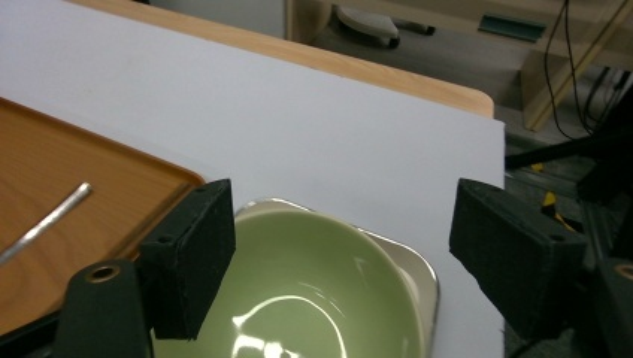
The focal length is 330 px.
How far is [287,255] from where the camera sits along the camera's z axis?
19.4 centimetres

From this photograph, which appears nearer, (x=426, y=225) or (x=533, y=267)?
(x=533, y=267)

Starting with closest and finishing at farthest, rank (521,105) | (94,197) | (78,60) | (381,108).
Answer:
1. (94,197)
2. (381,108)
3. (78,60)
4. (521,105)

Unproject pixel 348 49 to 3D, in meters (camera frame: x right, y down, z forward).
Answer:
(0.180, -0.700, 1.754)

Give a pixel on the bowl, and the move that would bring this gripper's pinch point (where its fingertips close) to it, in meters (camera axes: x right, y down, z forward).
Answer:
(299, 291), offset (-0.019, 0.064, 0.091)

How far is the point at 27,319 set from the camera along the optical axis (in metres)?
0.191

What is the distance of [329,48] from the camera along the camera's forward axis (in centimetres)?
175.0

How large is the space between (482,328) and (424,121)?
0.220 m

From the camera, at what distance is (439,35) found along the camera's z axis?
6.416 ft

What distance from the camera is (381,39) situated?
186.0 centimetres

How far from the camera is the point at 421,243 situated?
25.0cm

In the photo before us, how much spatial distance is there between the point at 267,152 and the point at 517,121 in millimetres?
1457

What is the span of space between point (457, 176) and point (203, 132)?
248mm

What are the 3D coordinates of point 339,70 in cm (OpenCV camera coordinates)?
(3.4, -15.3, 45.7)

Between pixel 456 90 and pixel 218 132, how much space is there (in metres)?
0.323

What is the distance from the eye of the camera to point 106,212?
24.6 centimetres

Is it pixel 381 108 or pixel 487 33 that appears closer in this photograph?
pixel 381 108

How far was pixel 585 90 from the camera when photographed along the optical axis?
129.4 centimetres
